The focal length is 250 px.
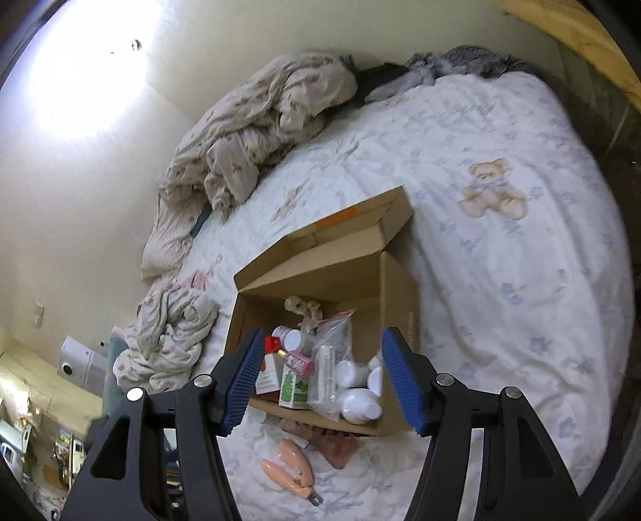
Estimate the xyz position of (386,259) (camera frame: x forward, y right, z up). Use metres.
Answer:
(0.248, 0.066, 0.007)

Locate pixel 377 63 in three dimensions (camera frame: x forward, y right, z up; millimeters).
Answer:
(673, 209, 761)

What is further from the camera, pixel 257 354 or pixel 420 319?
pixel 420 319

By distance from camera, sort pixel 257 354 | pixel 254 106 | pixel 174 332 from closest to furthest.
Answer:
pixel 257 354 → pixel 174 332 → pixel 254 106

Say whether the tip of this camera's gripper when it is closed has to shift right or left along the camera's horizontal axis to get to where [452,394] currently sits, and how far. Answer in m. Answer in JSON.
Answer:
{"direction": "right", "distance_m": 0.041}

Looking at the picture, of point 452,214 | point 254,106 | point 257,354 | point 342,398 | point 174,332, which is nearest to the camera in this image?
point 257,354

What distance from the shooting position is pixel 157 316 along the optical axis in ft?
2.03

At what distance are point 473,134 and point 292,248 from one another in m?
0.46

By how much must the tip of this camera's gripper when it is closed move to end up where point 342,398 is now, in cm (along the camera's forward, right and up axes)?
(10.0, 2.0, -10.0)

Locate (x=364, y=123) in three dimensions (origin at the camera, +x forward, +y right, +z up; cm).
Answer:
(69.2, 13.6, 46.1)

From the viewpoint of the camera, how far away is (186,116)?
1.39 m

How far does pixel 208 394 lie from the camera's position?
0.07 meters

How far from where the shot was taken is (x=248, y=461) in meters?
0.32

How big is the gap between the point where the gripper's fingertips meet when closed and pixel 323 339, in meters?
0.18

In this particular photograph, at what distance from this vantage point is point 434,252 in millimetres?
304

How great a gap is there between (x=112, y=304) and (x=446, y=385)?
178.9 cm

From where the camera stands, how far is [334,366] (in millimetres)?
271

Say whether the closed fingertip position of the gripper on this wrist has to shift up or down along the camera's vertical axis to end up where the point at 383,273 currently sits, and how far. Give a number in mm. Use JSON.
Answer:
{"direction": "up", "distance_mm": 30}

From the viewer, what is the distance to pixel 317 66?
2.147ft

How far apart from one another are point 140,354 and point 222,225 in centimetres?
71.2

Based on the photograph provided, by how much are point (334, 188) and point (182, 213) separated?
47.89 inches

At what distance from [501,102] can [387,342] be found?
0.59m

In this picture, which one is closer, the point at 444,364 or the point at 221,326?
the point at 444,364

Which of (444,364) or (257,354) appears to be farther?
(444,364)

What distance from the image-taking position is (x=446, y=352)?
24.6cm

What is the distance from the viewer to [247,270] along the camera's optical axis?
444 mm

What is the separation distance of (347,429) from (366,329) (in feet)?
0.54
